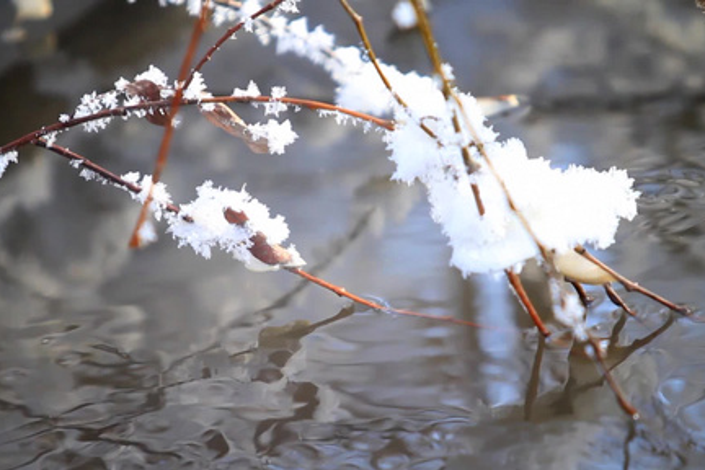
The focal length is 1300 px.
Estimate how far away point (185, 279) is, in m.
0.657
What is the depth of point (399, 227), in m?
0.702
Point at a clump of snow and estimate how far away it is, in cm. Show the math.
Pixel: (490, 170)
Edges: (274, 33), (607, 245)
Size in pixels = sqrt((607 - 274)**2 + (245 - 33)**2) = 395 px
True size ~ 15.3 cm
Distance = focal length * true size / size in pixels = 1300 * 15.3 / 395 = 50.4 cm
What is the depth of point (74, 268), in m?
0.680
